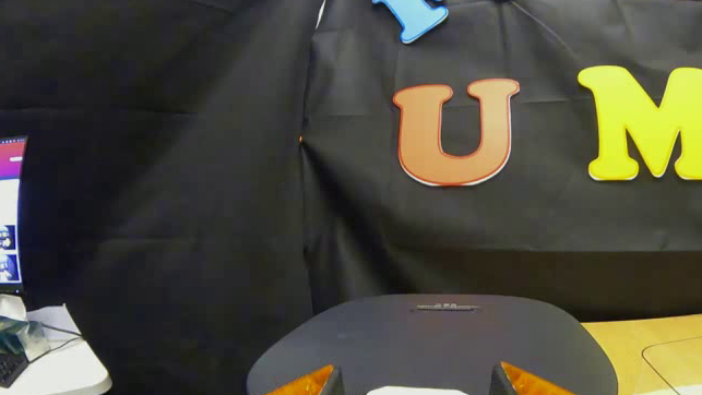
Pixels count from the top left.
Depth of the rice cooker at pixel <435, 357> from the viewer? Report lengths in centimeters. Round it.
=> Around 16cm
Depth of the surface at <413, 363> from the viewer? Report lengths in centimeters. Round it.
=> Around 16cm
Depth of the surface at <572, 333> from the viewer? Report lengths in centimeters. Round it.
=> Around 16cm
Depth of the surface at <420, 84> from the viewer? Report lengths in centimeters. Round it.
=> Around 80cm
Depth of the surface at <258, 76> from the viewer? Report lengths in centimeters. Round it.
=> Around 87cm
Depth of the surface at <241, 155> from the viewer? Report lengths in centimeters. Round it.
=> Around 84cm
